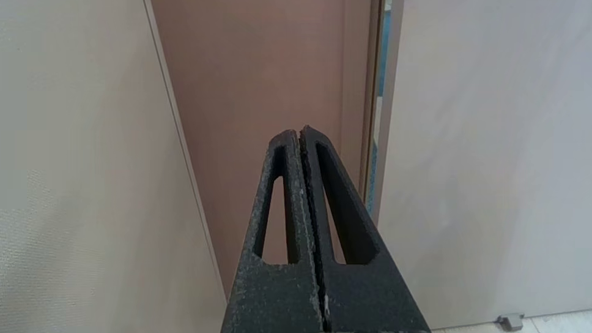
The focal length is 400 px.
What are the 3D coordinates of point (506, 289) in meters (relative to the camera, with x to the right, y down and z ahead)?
(0.419, 0.247, 0.833)

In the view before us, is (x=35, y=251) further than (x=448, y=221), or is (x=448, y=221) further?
(x=448, y=221)

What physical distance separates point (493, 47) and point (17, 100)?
52.3 cm

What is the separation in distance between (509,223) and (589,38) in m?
0.32

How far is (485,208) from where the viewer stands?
2.260ft

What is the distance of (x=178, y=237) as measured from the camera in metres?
0.53

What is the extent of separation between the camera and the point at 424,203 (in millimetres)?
672

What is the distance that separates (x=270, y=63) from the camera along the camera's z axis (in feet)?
2.05

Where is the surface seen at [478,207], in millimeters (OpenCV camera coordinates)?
(300, 68, 686)

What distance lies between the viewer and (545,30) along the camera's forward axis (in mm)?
516

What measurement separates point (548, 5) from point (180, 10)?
18.80 inches

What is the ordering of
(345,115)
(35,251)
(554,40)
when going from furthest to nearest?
(345,115)
(554,40)
(35,251)

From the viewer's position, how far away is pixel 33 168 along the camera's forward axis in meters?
0.25

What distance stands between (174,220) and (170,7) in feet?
1.01

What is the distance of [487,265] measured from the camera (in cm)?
78.3

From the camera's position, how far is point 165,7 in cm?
56.1

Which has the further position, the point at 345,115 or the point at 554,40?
the point at 345,115

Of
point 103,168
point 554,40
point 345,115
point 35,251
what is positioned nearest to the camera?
point 35,251

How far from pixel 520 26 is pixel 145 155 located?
0.48 meters

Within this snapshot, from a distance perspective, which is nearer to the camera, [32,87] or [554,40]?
[32,87]

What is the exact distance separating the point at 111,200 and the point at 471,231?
1.986 ft

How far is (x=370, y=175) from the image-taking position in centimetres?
66.4

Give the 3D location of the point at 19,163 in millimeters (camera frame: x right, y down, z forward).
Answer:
(-176, -2, 238)
